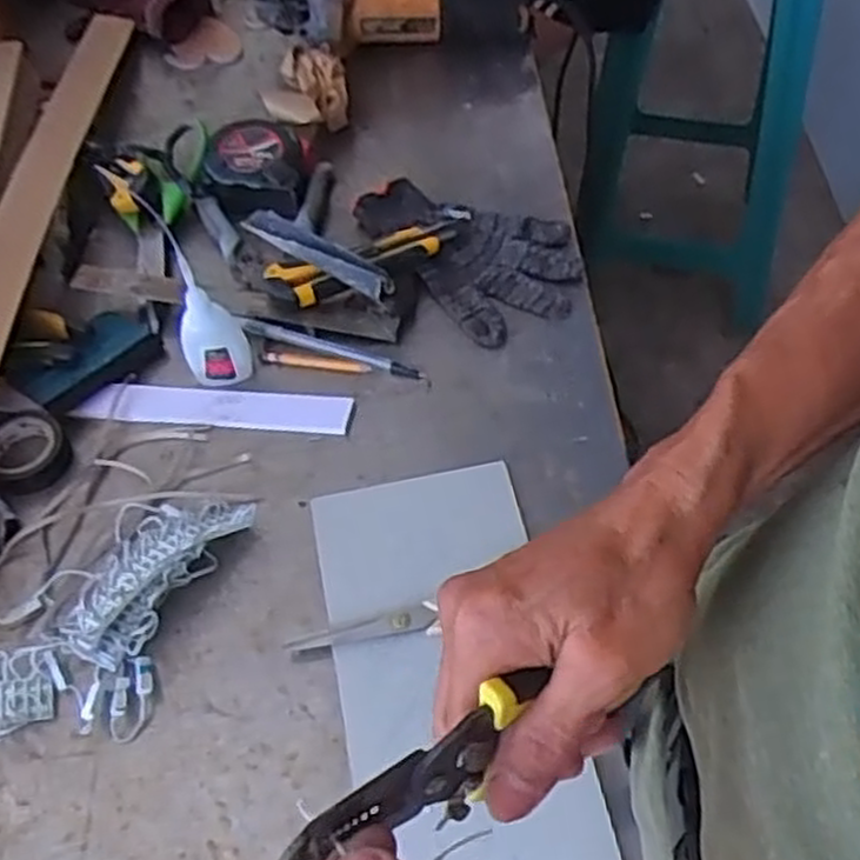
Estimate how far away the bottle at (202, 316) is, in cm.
61.9
